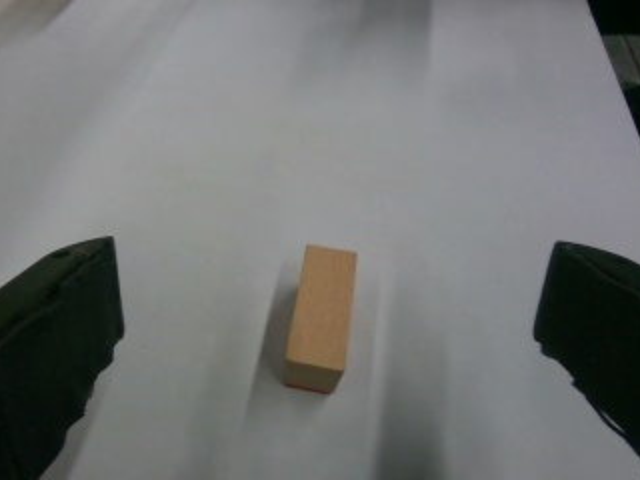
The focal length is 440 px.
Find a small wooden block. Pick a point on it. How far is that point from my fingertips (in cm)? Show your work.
Where the fingertips would meet: at (325, 269), depth ≈ 11.4 cm
Small wooden block: at (319, 337), depth ≈ 11.1 cm
Forward = object depth - fingertip depth = 11.1 - 11.4 = -0.3 cm
Right of the fingertips ≈ -0.2 cm
Down from the fingertips ≈ 1.7 cm
Straight-line distance = √(forward² + right² + down²) = √((-0.3)² + (-0.2)² + 1.7²) = 1.7 cm
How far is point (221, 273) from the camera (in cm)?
14.8
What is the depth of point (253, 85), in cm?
20.6
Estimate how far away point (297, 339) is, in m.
0.110
